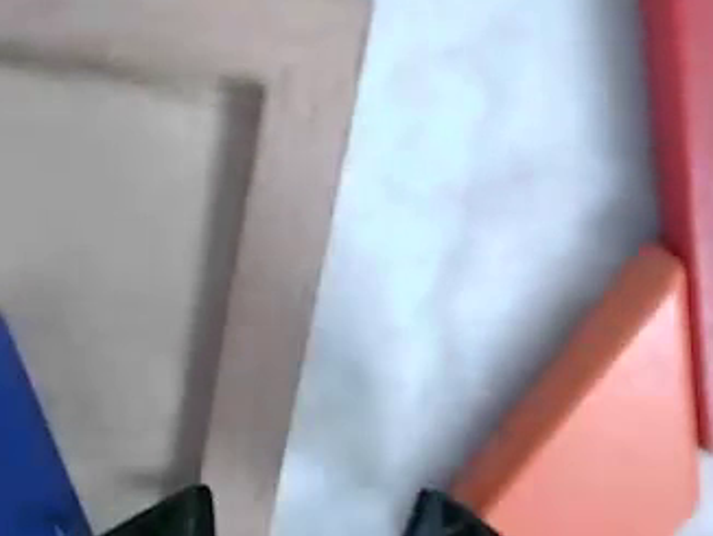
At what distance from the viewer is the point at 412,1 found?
0.105 metres

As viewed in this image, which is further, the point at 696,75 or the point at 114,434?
the point at 114,434

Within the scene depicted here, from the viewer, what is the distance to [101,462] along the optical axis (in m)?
0.123

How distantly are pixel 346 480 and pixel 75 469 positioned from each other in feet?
0.116

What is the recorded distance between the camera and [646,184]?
11.4 cm

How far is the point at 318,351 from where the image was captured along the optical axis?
12.0cm

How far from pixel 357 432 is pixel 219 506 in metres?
0.020

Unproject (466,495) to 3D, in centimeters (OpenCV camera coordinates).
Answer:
(1.4, 2.9, 12.5)

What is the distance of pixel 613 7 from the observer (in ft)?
0.349

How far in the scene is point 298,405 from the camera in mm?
123

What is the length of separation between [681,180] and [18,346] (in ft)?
0.251

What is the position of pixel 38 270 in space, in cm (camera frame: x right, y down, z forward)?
(-3.7, 0.0, 11.2)

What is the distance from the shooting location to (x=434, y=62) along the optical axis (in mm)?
107

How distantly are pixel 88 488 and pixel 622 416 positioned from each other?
6.7 cm

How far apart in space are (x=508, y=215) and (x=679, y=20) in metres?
0.027

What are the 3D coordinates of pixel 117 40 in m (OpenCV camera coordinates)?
(-0.024, -0.023, 0.099)

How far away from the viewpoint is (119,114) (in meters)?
0.105

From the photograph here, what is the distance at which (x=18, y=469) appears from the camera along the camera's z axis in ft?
0.390

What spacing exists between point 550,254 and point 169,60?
4.8 cm
